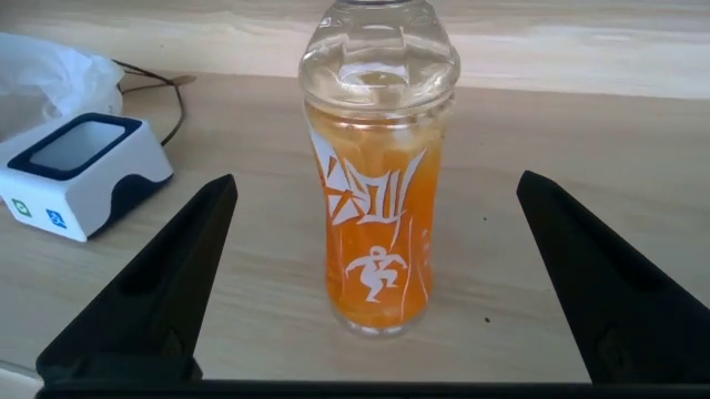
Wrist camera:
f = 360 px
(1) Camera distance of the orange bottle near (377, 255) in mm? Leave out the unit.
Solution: 182
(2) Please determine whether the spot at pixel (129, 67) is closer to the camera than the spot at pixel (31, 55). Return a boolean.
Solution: false
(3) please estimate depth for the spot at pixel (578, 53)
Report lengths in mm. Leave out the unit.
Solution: 464
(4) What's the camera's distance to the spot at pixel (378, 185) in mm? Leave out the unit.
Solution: 153
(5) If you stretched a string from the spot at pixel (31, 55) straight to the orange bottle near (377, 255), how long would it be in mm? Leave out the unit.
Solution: 627
